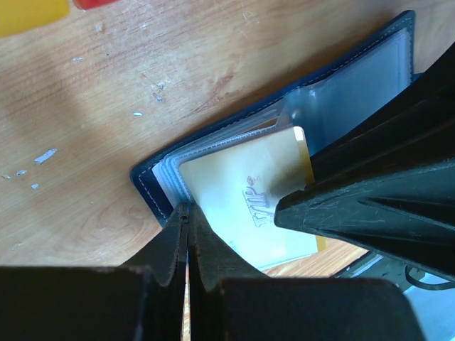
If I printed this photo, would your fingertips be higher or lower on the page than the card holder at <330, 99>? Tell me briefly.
In the photo, the fingertips appear lower than the card holder at <330, 99>.
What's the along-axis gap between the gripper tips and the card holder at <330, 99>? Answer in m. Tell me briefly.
0.038 meters.
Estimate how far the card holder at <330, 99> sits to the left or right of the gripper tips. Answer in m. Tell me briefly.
About 0.068 meters right, I think.
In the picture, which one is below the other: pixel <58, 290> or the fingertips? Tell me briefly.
Pixel <58, 290> appears below the fingertips in the picture.
